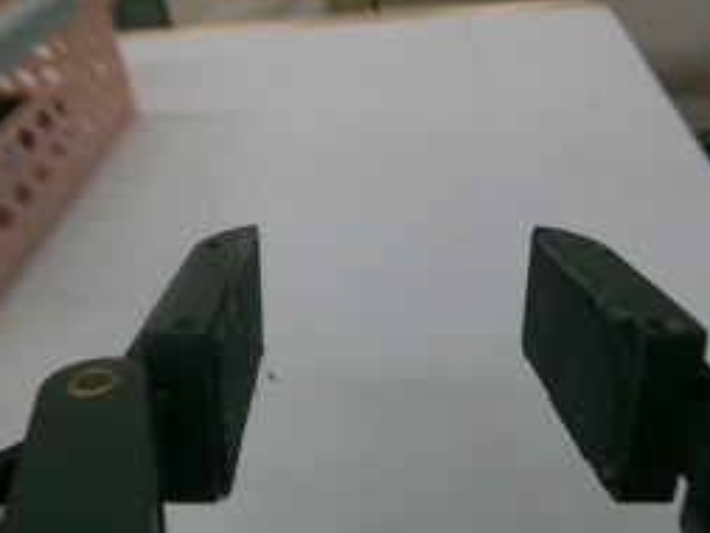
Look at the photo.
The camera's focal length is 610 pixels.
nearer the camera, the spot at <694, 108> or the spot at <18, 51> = spot at <18, 51>
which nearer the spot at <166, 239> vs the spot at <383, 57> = spot at <166, 239>
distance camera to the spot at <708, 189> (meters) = 0.233
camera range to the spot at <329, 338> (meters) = 0.195
